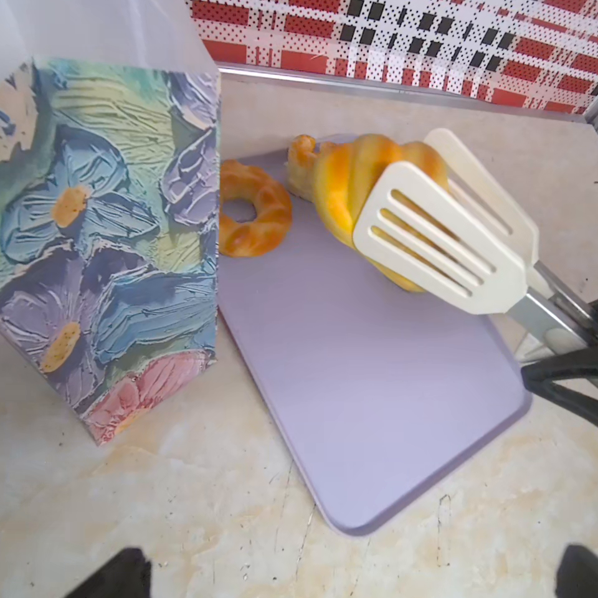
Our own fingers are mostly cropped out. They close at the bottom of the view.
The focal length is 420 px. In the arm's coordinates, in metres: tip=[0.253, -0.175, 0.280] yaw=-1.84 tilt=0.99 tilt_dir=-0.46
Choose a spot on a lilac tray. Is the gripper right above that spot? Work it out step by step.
Lilac tray: at (387, 380)
Where the gripper would land: (252, 576)
Error right in the image ≈ 0.116 m
Error up in the image ≈ 0.161 m
Image right, in the arm's axes = (cos(yaw), sin(yaw)) = (cos(-1.84), sin(-1.84)) = (-0.266, -0.964)
Image up, in the arm's axes = (-sin(yaw), cos(yaw)) = (0.964, -0.266)
Move = error right × image right + error up × image up = 0.116 × (-0.266, -0.964) + 0.161 × (0.964, -0.266) = (0.124, -0.155) m
New position = tip + move = (0.253, -0.175) + (0.124, -0.155) = (0.377, -0.330) m
Distance to move = √(0.124² + (-0.155)²) = 0.198 m
Lined up (within 0.02 m)? 0.198 ≥ 0.02, so no
